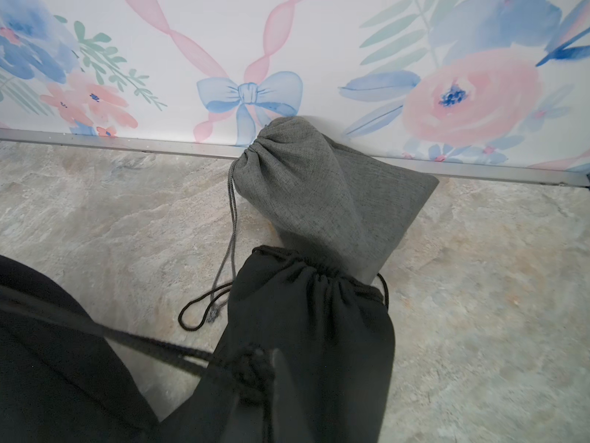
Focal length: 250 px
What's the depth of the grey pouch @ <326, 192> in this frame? 9.5 in
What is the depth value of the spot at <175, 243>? 12.0 in
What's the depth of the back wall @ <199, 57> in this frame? 10.2 in
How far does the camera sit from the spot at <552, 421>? 10.1 in
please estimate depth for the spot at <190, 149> 14.7 in
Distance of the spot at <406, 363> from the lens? 10.5 in
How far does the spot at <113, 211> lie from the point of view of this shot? 12.6 in
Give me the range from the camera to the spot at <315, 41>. 9.6 in
